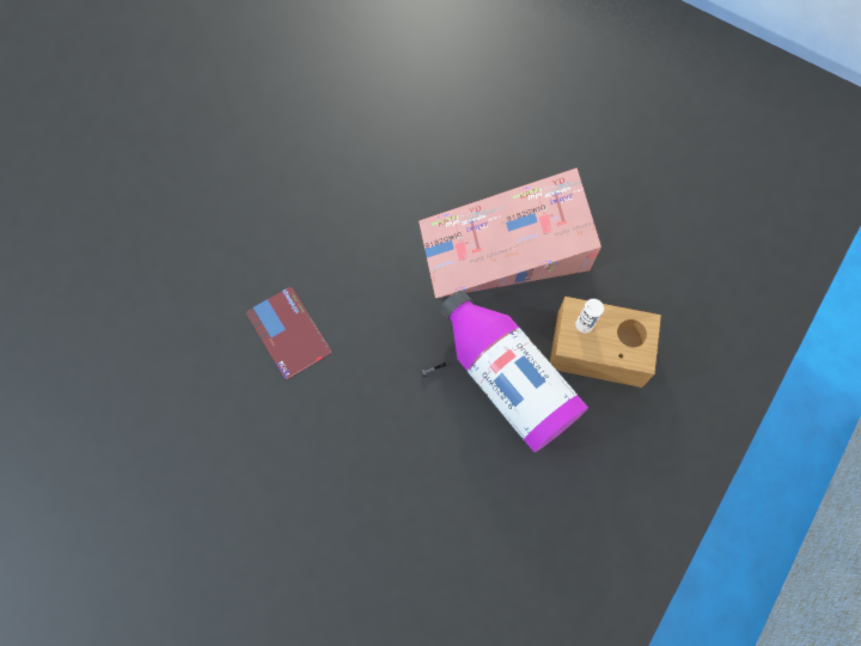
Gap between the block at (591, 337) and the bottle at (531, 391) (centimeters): 0.8 cm
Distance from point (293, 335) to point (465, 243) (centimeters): 20.2 cm
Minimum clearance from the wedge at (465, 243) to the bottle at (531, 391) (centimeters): 2.0 cm
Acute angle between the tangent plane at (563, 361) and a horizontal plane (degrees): 89°
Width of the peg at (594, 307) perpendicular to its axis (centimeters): 1.7 cm
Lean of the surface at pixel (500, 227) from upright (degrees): 71°
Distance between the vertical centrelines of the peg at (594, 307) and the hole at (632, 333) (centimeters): 4.6 cm
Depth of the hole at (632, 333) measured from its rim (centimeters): 2.3 cm
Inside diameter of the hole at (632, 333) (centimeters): 2.9 cm
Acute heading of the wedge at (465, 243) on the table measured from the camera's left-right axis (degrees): 11°
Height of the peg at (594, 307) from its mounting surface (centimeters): 4.3 cm
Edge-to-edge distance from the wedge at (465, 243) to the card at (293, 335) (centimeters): 12.0 cm
